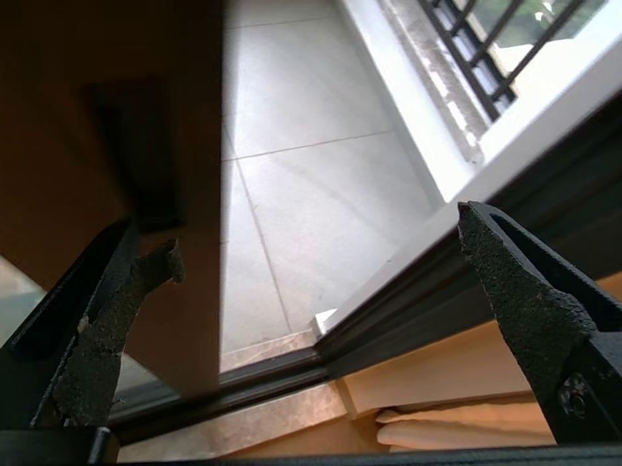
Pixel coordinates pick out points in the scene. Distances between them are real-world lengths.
A straight line from the spot at pixel (379, 289) to the spot at pixel (258, 304) would be 22.6 in long.
In camera coordinates, the spot at pixel (273, 78) has a depth of 62.7 in.
Of the spot at pixel (381, 173) and the dark jamb at pixel (537, 213), the one with the larger depth is the spot at pixel (381, 173).
The estimated depth of the spot at pixel (428, 347) from the camera is 27.1 in.
In this image, the depth of the spot at pixel (595, 103) is roughly 13.0 in.
The depth of the spot at pixel (379, 289) is 29.4 in.
The spot at pixel (474, 76) sits 51.8 in from the camera.
